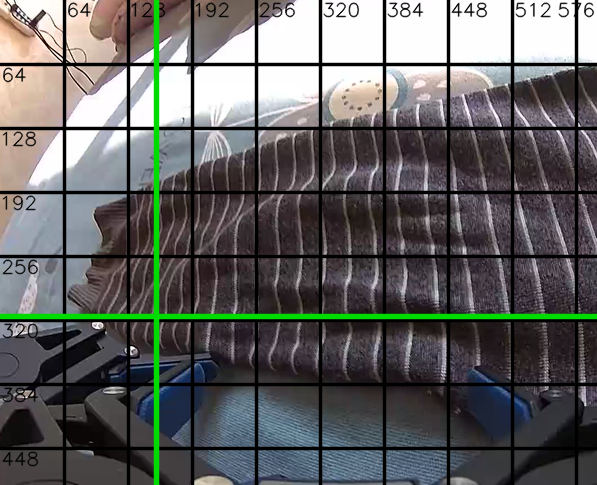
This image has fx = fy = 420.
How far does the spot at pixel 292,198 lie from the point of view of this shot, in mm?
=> about 249 millimetres
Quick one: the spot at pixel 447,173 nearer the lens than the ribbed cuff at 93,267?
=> yes
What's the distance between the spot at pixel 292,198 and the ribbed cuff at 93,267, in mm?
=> about 224 millimetres
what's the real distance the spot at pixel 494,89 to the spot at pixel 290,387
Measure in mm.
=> about 202 millimetres
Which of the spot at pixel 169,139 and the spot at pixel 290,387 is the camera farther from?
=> the spot at pixel 169,139
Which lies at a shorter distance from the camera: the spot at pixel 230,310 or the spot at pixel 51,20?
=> the spot at pixel 230,310
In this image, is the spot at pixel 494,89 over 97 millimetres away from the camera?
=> yes
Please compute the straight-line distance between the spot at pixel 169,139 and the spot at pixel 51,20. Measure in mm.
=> about 1261 millimetres
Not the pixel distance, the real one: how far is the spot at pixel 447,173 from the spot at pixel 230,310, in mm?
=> about 142 millimetres
